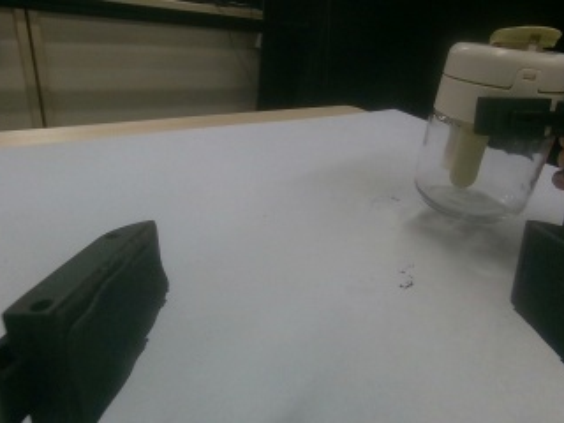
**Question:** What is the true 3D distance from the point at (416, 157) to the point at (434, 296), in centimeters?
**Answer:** Approximately 27.4 centimeters

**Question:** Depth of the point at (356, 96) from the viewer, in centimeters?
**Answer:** Approximately 123.3 centimeters

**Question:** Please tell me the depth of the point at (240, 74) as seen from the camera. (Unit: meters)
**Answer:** Approximately 1.791 meters

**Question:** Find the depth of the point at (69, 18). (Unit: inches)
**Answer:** Approximately 49.5 inches

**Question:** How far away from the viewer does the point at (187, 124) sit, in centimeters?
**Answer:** Approximately 52.0 centimeters

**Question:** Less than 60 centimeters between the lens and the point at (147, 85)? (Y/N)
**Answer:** N

